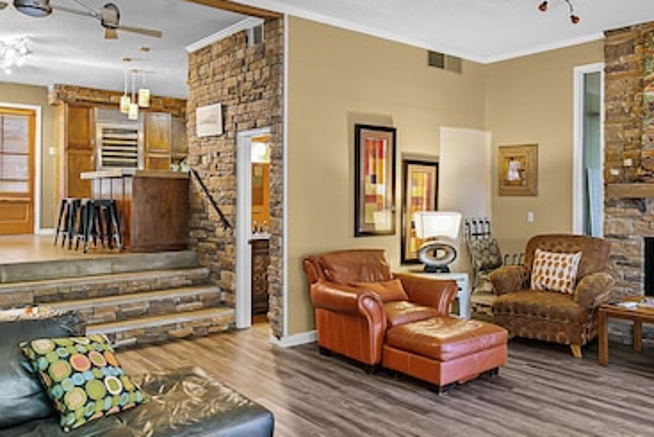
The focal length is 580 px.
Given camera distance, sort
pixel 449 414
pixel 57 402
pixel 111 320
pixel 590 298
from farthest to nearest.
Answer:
pixel 111 320 > pixel 590 298 > pixel 449 414 > pixel 57 402

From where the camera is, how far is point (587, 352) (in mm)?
5129

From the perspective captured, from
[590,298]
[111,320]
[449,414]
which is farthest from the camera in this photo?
[111,320]

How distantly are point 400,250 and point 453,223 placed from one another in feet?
2.55

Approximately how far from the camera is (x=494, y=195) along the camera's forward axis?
706 cm

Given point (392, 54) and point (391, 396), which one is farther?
point (392, 54)

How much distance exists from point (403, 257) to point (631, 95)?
294 cm

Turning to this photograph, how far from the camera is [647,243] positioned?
546 cm

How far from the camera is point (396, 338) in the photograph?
14.5 ft

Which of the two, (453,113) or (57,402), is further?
(453,113)

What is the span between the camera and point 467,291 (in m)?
5.89

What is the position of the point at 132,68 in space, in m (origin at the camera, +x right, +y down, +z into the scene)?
(-2.75, -2.16, 8.66)

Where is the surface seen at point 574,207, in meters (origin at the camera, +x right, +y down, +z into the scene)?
(2.72, -0.12, 6.08)

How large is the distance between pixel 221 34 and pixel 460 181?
3222 mm

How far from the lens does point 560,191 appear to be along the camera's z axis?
622cm

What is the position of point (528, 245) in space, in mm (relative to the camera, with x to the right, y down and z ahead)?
(2124, 281, 5893)

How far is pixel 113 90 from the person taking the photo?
1031cm

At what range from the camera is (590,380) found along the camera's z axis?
14.2 ft

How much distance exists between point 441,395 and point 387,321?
2.44 feet

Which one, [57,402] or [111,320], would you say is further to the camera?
[111,320]

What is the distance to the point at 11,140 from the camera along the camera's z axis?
1008 centimetres

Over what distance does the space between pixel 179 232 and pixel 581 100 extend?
490 centimetres

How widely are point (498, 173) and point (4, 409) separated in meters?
5.75
